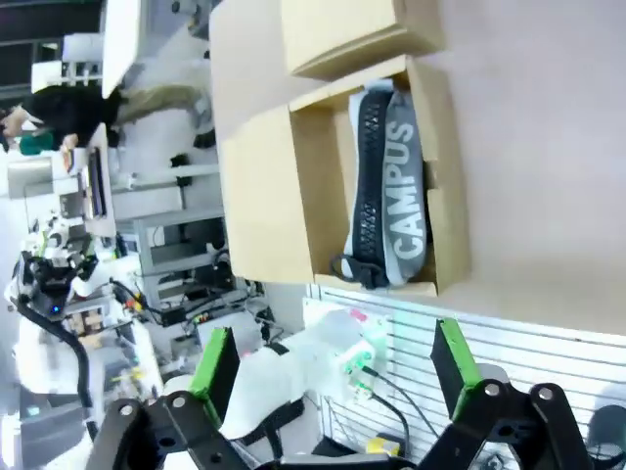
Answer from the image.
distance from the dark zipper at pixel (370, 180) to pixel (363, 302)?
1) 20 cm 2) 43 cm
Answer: 2
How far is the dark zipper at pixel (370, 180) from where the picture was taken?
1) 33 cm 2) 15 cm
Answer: 1
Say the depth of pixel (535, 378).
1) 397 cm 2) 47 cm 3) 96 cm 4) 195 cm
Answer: 2
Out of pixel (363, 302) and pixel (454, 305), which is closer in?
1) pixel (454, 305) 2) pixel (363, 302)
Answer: 1
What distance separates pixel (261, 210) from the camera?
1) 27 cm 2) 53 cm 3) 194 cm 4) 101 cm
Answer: 2
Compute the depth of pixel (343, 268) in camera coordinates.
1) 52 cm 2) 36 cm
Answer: 2
